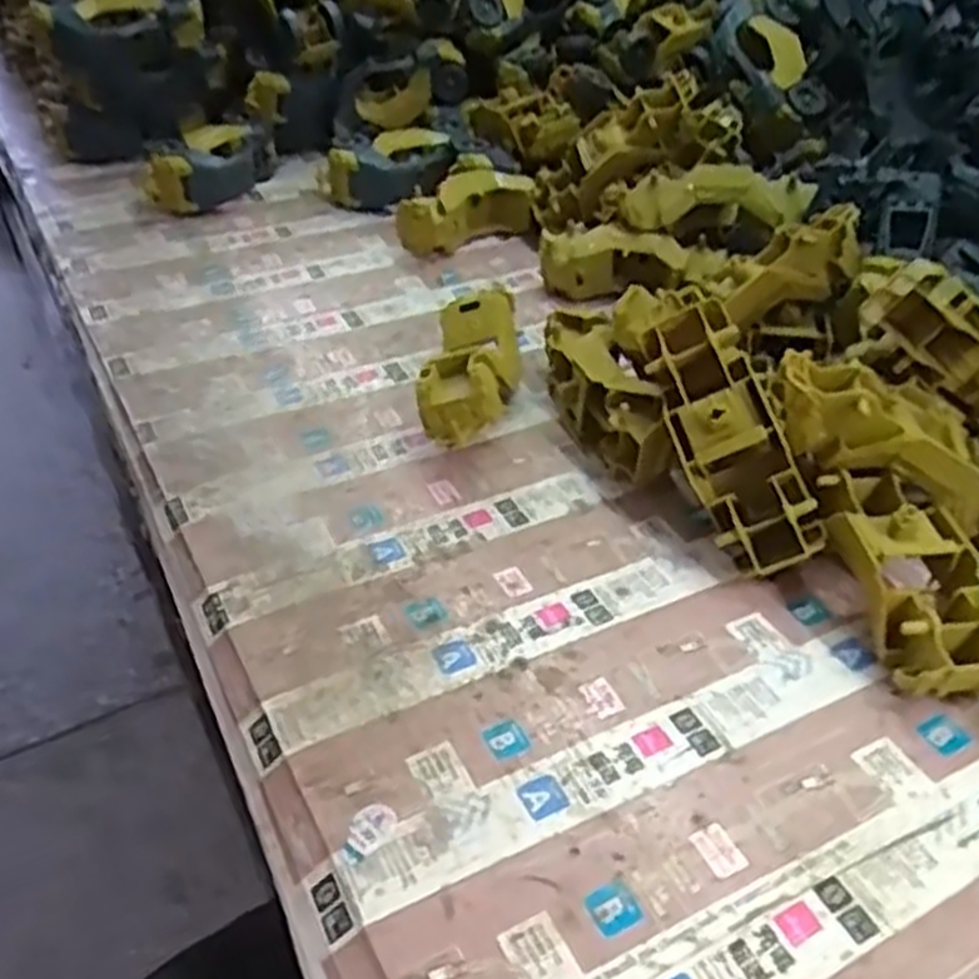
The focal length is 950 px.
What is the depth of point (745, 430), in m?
0.53
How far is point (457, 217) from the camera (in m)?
0.89
